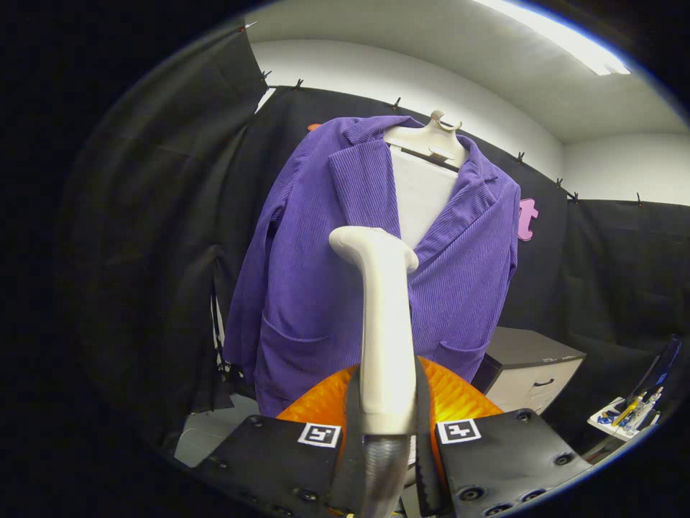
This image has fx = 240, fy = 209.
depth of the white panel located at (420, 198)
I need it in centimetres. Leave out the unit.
33.2
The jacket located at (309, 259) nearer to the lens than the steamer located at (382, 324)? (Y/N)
N
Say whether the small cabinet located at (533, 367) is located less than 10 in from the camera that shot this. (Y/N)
N
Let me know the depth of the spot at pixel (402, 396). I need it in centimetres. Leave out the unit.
8.5
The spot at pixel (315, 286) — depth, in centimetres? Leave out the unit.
30.5
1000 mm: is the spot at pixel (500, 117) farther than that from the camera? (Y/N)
Y
